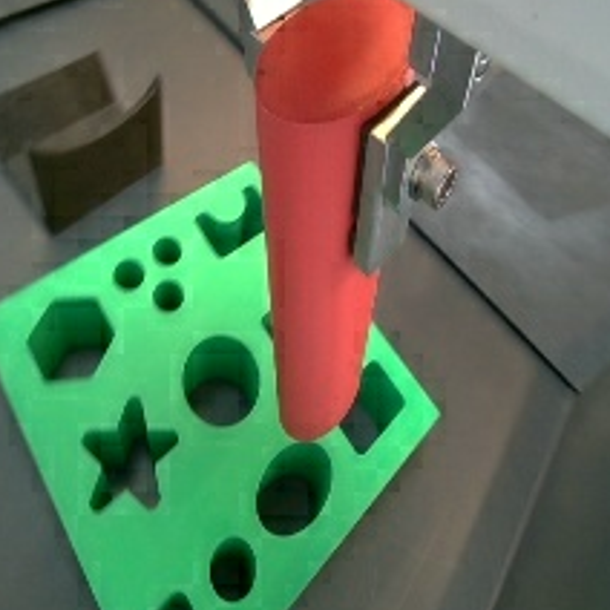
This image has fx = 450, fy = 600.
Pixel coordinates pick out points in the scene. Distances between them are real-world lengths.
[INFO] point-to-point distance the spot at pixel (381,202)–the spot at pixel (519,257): 0.381 m
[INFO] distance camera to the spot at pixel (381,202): 0.122 m
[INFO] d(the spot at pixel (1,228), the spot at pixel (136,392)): 0.196 m
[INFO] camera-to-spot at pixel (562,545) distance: 0.324 m
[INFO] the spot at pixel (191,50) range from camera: 0.536 m
